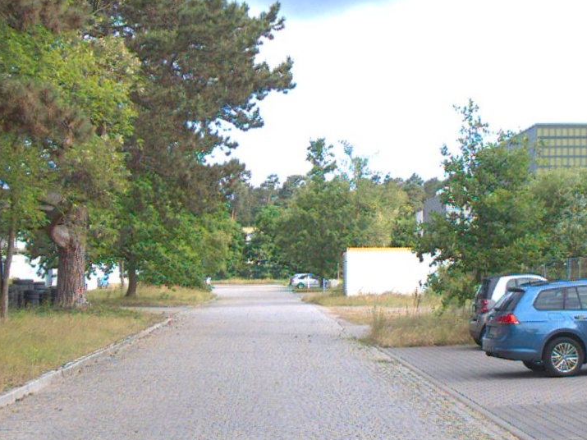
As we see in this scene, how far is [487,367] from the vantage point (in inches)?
944

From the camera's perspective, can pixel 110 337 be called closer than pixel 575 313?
No

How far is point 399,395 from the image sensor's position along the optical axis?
18286mm

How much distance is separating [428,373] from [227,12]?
16224 millimetres

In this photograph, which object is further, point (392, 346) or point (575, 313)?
point (392, 346)

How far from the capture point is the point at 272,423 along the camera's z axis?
46.8 feet

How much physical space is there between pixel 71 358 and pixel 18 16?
683cm

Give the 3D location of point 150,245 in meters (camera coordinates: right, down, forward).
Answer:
(-7.32, 1.27, 67.83)

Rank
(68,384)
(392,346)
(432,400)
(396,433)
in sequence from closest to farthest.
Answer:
(396,433) → (432,400) → (68,384) → (392,346)

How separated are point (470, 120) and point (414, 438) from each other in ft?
68.1

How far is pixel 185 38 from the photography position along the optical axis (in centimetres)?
3590

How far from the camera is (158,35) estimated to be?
121 ft

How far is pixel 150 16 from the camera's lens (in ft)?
122

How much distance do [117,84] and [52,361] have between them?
12.6 metres

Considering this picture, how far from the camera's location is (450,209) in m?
32.3

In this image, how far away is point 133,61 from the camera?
112ft

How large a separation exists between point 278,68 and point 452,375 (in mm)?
25077

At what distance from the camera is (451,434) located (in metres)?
13.5

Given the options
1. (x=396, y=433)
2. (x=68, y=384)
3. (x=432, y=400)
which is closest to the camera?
(x=396, y=433)

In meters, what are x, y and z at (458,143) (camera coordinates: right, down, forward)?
(4.14, -1.83, 33.42)

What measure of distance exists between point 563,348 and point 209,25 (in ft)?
57.2

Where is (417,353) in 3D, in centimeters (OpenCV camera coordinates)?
(270, 278, 2881)
